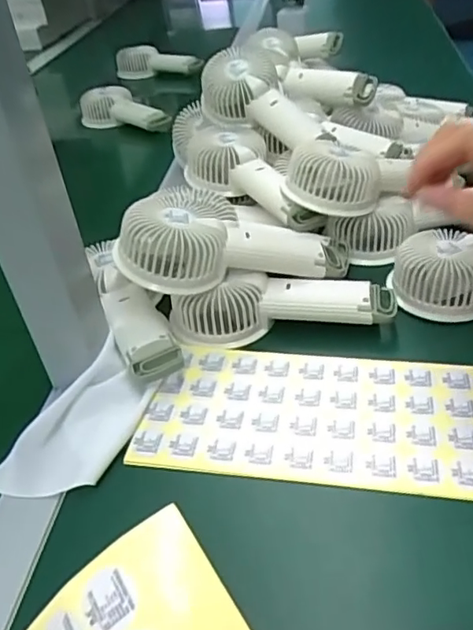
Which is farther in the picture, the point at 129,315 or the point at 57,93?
the point at 57,93

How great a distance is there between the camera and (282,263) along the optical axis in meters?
0.455

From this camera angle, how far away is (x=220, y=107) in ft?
1.939

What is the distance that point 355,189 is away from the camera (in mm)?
486

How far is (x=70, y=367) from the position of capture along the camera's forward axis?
418 millimetres

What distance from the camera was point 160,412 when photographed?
1.317 ft

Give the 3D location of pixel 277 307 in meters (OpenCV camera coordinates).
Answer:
(0.033, -0.006, 0.447)

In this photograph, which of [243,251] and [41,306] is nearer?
[41,306]

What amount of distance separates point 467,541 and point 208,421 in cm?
17.6

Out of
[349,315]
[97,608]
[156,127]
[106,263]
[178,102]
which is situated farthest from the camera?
[178,102]

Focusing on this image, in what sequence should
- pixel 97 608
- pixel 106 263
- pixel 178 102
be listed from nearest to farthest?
1. pixel 97 608
2. pixel 106 263
3. pixel 178 102

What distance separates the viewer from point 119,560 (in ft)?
0.710

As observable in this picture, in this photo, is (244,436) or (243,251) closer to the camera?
(244,436)

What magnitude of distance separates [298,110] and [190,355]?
0.305 meters

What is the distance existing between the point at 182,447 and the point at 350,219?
255 mm

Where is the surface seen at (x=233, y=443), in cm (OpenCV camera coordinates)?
(-0.2, 8.5, 37.5)

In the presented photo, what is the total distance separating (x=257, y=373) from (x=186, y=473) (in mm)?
96

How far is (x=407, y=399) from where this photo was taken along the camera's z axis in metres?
0.387

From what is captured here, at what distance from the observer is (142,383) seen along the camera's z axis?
0.405 meters

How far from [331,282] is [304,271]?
0.079ft

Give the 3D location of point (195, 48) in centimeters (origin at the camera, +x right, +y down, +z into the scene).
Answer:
(-12.9, -84.5, 178.3)

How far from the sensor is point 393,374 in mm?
406

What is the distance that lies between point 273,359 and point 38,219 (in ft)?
0.637
